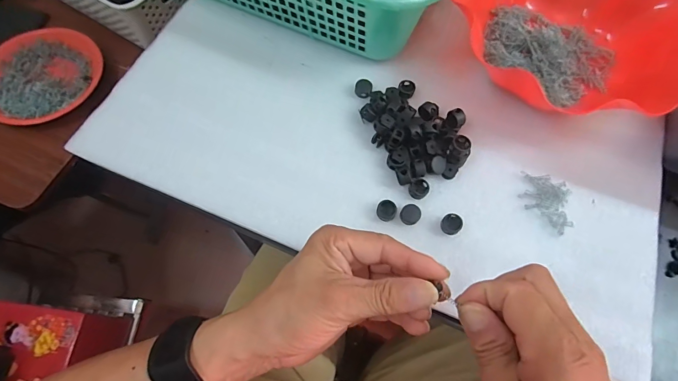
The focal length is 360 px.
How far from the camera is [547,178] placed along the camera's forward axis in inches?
13.08

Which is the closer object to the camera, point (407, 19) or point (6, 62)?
point (407, 19)

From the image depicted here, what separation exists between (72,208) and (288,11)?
106.2cm

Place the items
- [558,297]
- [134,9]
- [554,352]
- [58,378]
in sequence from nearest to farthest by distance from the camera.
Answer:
[554,352] < [558,297] < [58,378] < [134,9]

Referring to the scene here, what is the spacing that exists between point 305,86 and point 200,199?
0.153m

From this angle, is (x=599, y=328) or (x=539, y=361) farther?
(x=599, y=328)

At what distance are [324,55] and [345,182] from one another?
0.480 feet

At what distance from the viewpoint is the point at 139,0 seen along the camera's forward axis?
1.860 feet

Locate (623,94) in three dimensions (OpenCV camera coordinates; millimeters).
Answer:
(296, -100, 375)

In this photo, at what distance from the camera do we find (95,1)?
23.19 inches

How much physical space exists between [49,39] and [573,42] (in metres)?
0.816

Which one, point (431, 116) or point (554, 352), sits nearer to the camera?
point (554, 352)

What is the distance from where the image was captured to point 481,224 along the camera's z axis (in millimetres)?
318

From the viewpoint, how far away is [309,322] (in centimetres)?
21.7

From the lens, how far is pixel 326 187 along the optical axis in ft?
1.088

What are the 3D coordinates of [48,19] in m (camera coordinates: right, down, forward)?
(-0.570, -0.335, 0.707)

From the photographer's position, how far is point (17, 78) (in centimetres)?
61.8

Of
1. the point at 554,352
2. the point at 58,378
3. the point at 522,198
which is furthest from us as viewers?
the point at 522,198

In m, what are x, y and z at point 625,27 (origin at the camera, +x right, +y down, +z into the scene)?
(0.298, -0.170, 0.374)

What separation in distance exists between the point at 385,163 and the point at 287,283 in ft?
0.502

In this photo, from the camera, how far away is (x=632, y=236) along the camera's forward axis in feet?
1.024

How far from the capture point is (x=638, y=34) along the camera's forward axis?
36.6cm

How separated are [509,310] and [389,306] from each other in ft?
0.219
